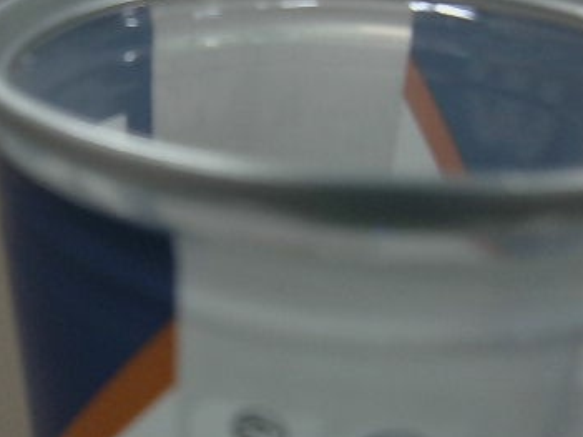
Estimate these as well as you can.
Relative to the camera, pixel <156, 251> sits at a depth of 10.0 cm.
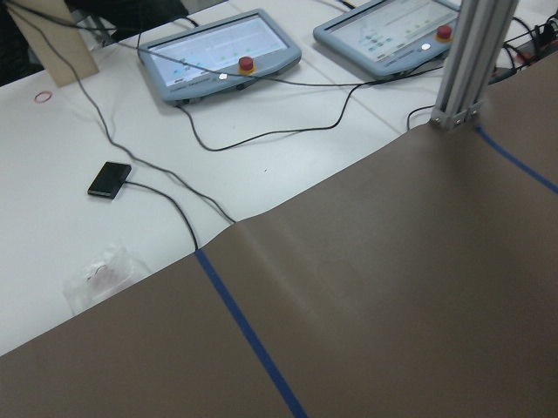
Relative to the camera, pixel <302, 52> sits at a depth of 84.5 cm.
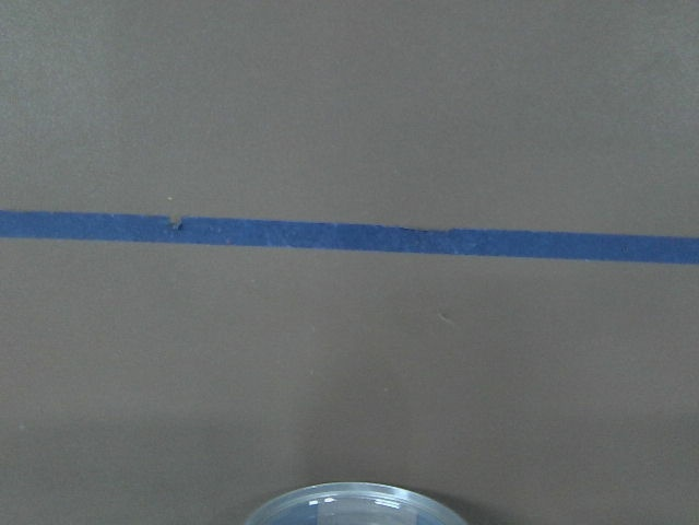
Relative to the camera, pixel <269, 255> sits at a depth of 18.5 cm.
